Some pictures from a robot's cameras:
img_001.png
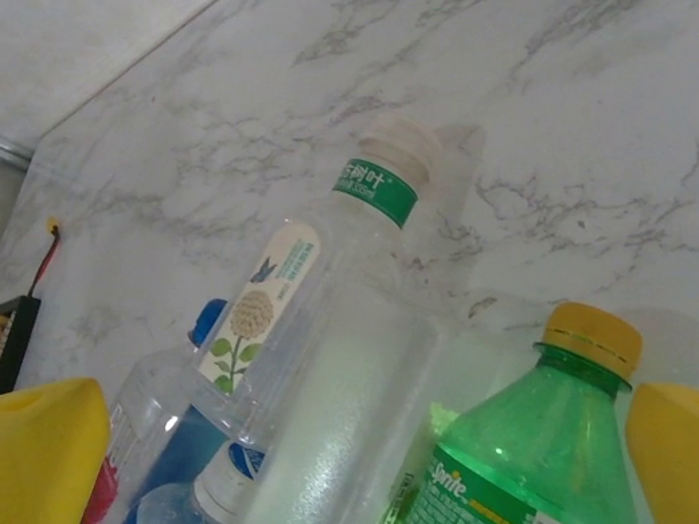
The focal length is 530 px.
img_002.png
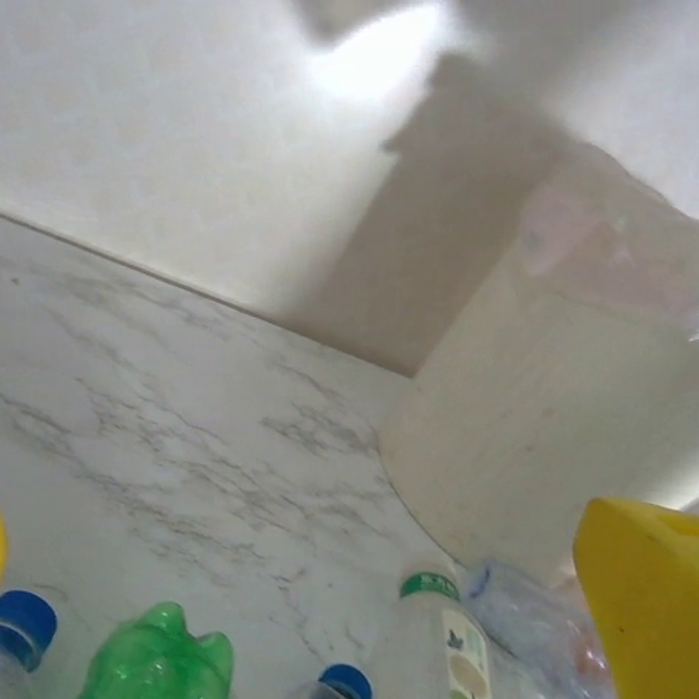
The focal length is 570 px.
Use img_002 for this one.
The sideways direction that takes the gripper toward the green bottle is left.
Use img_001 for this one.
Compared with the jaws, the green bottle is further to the right in the image.
